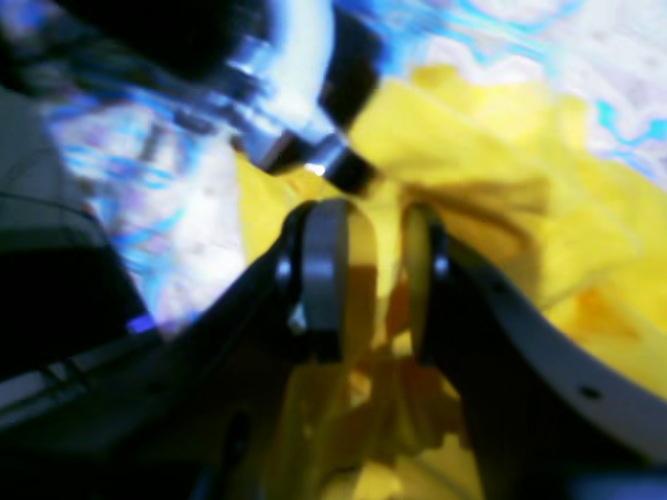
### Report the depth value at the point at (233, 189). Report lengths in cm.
Approximately 22.1 centimetres.

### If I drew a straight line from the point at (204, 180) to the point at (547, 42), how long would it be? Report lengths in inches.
About 8.3 inches.

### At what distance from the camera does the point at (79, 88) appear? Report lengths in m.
I'd estimate 0.228 metres.

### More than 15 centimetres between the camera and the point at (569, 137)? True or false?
True

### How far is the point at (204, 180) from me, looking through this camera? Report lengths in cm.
It's roughly 22.3 centimetres from the lens.

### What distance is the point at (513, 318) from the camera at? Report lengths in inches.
Its depth is about 2.7 inches.

